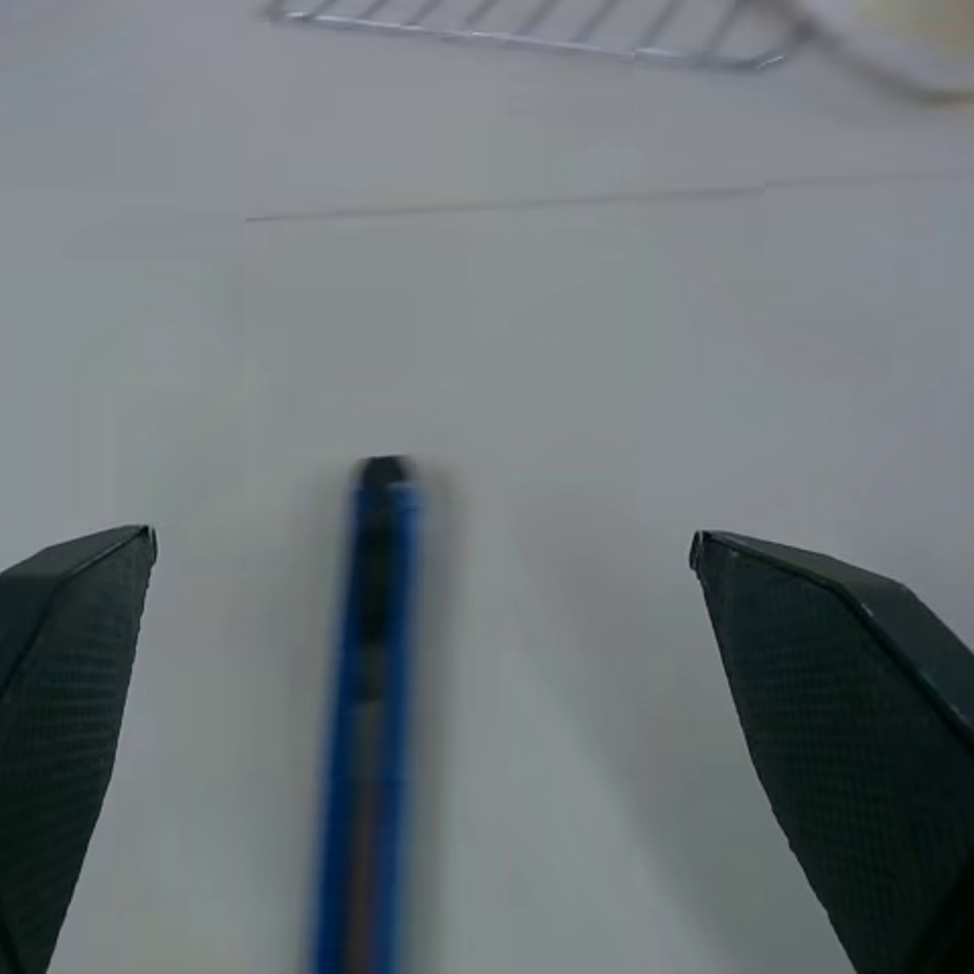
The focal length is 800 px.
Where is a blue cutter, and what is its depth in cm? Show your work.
Position in the image: (370, 711)
Endpoints: (332, 713), (407, 718)
Size in the image = √((407 - 332)² + (718 - 713)²) = 75 px
True size ≈ 1.5 cm
Depth = focal length · true size / size in the image = 800 · 1.5 / 75 = 16.0 cm
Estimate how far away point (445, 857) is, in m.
0.14
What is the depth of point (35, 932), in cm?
6.6
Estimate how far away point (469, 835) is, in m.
0.14
